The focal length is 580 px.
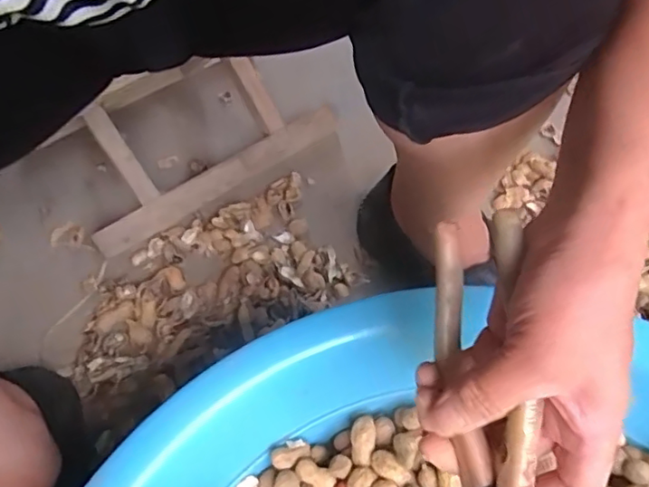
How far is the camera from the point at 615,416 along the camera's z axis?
0.220m

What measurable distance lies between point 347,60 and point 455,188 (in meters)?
0.364

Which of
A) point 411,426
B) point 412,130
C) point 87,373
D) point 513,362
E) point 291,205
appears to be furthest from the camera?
point 291,205

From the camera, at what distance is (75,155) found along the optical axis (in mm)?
674

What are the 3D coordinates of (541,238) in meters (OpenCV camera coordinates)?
(0.091, -0.002, 0.236)

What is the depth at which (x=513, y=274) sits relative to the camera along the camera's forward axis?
0.240 m

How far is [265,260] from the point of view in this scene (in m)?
0.557

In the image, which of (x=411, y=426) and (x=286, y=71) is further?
(x=286, y=71)

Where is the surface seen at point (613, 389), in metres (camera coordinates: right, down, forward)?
(0.115, 0.058, 0.216)

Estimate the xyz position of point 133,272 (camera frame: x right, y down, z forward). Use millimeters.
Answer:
(-181, 30, 569)

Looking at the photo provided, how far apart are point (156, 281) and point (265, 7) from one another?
0.278 meters

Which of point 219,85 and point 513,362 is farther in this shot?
point 219,85

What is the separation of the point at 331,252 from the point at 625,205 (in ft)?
1.177

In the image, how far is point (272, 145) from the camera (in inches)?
24.64

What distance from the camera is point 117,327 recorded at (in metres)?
0.536

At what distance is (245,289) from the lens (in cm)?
53.7

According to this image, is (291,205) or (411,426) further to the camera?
(291,205)

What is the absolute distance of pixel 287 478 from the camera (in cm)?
35.1

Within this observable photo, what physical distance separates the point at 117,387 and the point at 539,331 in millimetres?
396

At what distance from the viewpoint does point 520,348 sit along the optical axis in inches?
8.39

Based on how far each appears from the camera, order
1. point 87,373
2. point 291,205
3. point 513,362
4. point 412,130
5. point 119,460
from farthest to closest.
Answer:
point 291,205, point 87,373, point 119,460, point 412,130, point 513,362

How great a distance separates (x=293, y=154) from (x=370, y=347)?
31.2 cm

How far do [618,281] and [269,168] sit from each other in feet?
1.488
